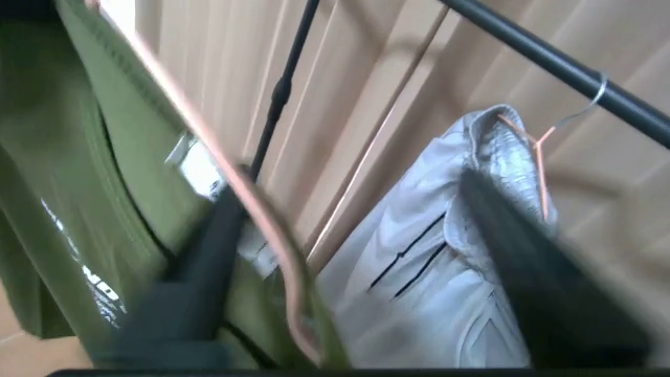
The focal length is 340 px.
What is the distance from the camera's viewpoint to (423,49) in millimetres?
624

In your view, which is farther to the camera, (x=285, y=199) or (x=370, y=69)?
(x=285, y=199)

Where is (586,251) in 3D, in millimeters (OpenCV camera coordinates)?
(420, 102, 570)

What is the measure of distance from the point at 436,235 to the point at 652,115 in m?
0.264

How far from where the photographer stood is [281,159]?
3.449ft

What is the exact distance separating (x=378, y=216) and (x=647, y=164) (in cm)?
49.4

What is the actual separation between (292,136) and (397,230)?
467 millimetres

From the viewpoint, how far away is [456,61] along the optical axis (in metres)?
0.614

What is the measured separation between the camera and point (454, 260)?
1.394 ft

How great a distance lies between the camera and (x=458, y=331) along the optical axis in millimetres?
358

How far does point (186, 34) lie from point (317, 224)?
3.151ft

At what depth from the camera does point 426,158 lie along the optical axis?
61.9 centimetres

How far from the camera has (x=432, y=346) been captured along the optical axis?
1.280ft

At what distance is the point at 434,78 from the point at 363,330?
471mm

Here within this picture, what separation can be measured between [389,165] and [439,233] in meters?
0.312

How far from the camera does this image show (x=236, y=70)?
1.158 meters

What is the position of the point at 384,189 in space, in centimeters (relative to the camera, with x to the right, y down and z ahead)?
(11.7, -0.5, 82.2)

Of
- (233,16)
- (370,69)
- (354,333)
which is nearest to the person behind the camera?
(354,333)

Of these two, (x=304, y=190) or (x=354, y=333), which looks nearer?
(x=354, y=333)

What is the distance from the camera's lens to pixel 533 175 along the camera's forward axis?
405 millimetres

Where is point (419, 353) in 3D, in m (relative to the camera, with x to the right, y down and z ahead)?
(0.100, 0.197, 0.413)

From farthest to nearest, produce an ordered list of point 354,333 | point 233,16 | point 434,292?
point 233,16, point 354,333, point 434,292

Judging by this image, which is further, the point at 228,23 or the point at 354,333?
the point at 228,23
